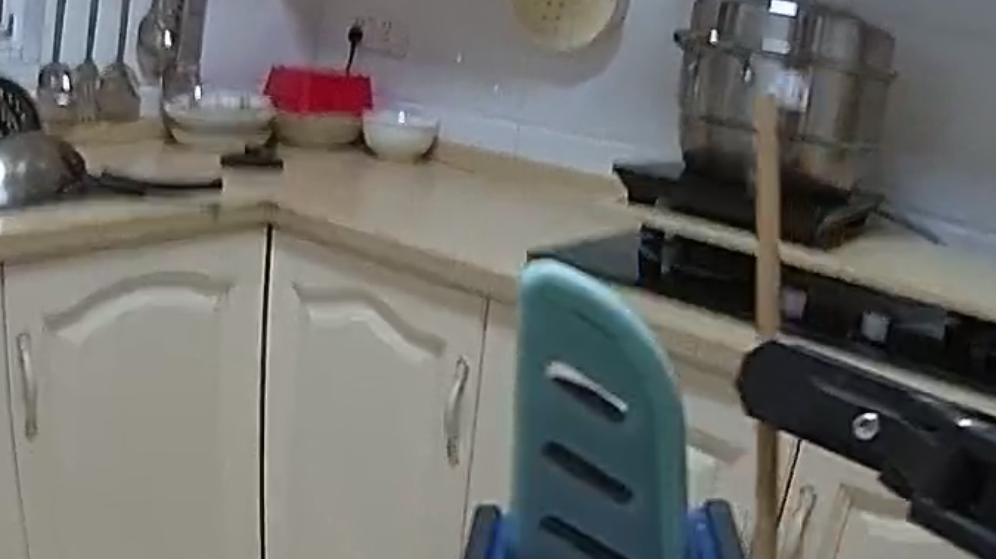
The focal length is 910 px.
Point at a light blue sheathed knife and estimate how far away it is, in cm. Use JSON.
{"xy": [599, 421], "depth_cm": 11.2}
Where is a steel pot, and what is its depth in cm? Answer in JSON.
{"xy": [828, 74], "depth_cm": 106.3}
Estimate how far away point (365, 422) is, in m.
1.224
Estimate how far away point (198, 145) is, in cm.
154.0
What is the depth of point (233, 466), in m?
1.314
